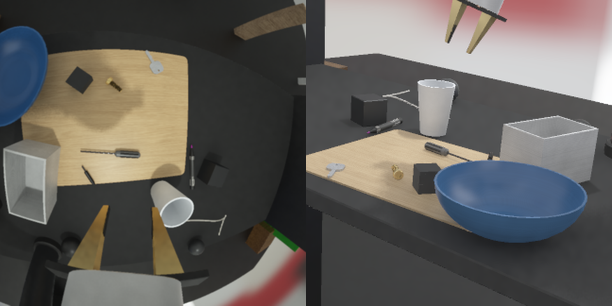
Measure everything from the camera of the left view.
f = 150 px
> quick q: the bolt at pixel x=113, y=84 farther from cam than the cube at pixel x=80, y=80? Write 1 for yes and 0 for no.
1
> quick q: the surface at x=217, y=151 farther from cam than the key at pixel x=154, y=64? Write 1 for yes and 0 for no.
1
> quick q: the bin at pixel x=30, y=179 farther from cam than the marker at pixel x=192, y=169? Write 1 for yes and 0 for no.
0
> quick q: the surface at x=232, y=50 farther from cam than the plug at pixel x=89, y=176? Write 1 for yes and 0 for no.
1
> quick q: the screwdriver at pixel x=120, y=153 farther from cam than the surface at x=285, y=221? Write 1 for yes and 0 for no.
0
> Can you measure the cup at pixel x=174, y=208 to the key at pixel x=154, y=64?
about 0.307 m
